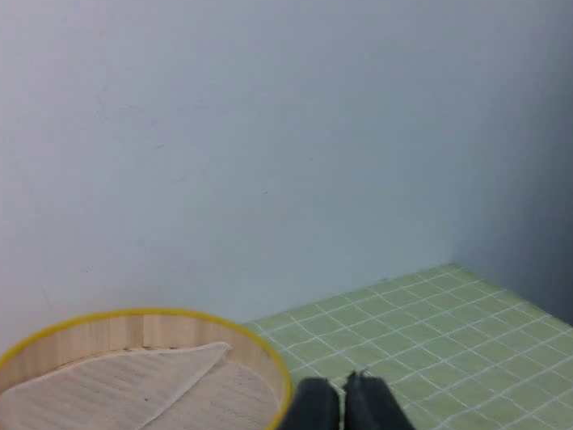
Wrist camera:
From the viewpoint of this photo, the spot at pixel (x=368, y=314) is 36 inches away.
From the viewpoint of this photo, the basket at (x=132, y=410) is 26 inches away.
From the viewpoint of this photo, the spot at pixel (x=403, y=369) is 32 inches away.
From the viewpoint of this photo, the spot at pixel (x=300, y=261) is 36 inches away.
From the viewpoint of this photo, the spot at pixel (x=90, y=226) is 28 inches away.
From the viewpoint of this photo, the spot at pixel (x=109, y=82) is 27 inches away.
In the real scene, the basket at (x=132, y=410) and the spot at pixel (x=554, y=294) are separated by 36 inches, point to point.
